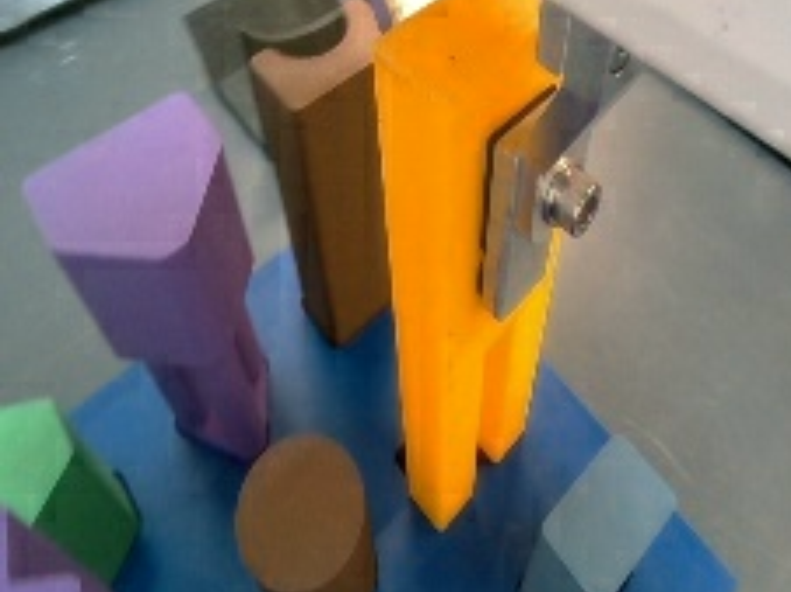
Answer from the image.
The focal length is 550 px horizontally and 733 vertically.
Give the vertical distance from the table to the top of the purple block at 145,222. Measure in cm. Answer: 15.0 centimeters
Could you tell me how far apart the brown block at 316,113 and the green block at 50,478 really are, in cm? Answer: 12.4 centimeters
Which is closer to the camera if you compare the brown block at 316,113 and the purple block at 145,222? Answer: the purple block
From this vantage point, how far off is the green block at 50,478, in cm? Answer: 17.5 centimeters
